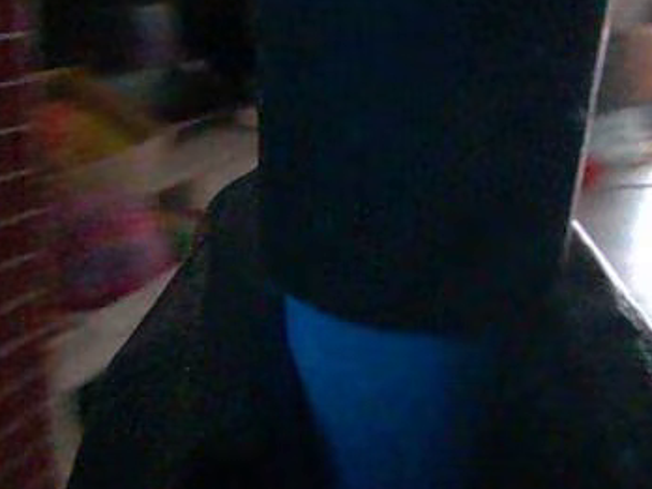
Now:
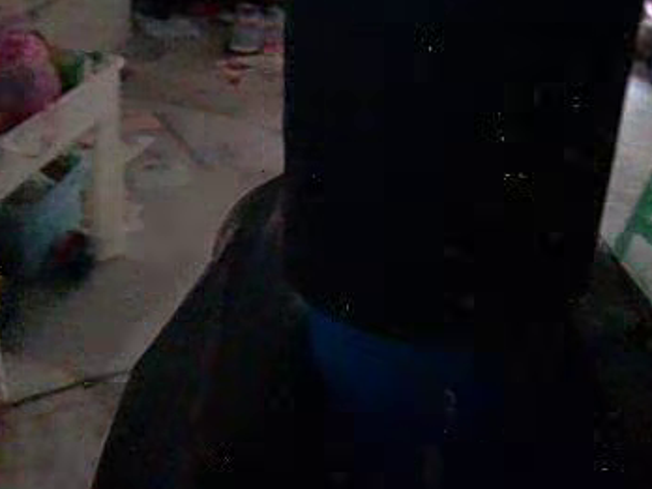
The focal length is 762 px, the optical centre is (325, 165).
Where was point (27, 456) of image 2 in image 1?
out of view
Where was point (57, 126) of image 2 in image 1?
hidden
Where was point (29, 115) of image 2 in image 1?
[128, 291]
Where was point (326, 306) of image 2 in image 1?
on the gripper
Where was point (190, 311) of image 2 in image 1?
on the gripper
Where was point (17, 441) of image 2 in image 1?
out of view
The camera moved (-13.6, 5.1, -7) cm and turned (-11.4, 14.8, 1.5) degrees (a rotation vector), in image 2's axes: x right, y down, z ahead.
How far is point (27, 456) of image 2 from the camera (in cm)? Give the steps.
Same point in image 1: out of view, so can't triangulate
Depth ≈ 104.6 cm
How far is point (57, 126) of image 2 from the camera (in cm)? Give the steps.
Same point in image 1: hidden, so can't triangulate
Depth ≈ 113.2 cm
